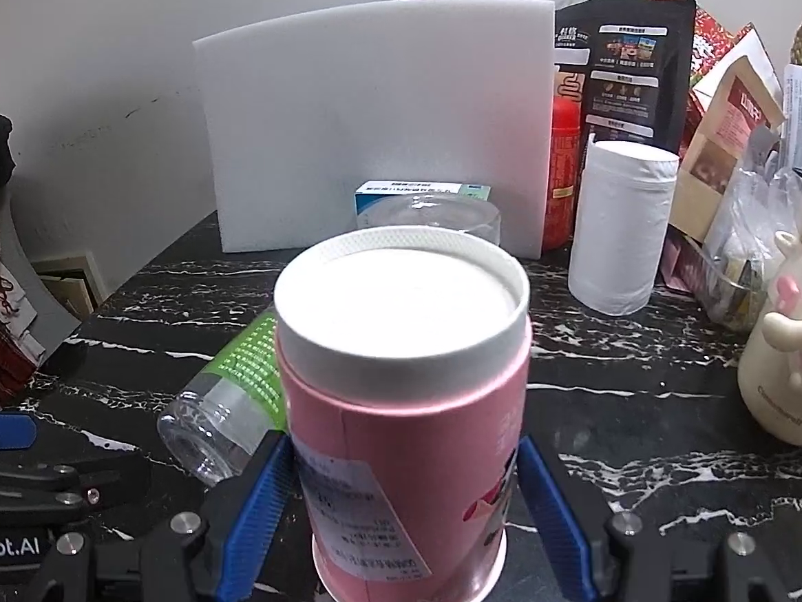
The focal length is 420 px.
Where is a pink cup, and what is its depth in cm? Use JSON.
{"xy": [401, 348], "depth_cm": 7.9}
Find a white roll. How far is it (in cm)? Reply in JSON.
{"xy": [626, 189], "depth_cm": 26.4}
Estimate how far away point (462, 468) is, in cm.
9.1
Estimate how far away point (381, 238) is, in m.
0.12
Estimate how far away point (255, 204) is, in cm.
42.7
